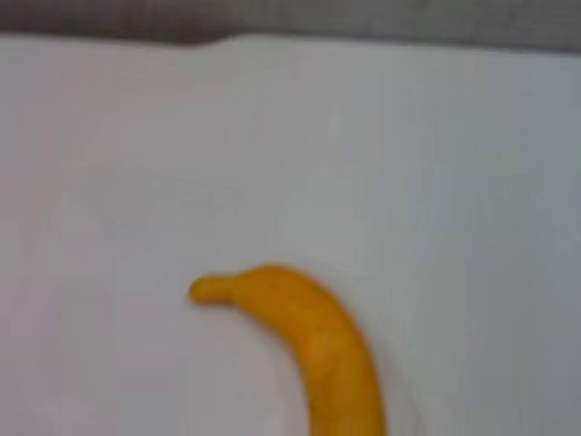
What depth would a depth sensor at the camera report for the surface at <260, 147>?
Options: 25 cm | 41 cm
Answer: 41 cm
How far away does the surface at <347, 198> sit from the point where this was shot?
Options: 18 cm | 37 cm
Answer: 37 cm
Estimate the distance that separates the surface at <260, 147> and the surface at <372, 54>.
Options: 3 cm | 14 cm | 6 cm
Answer: 14 cm
From where the camera stands, is the surface at <562, 60> or the surface at <494, 420> closer?
Options: the surface at <562, 60> | the surface at <494, 420>
Answer: the surface at <494, 420>
Where along the depth axis is the surface at <265, 272>, counting from the camera?
Options: 44 cm | 31 cm
Answer: 31 cm
Please report the distance between the lens and the surface at <527, 27>.
Options: 21 cm | 44 cm
Answer: 44 cm
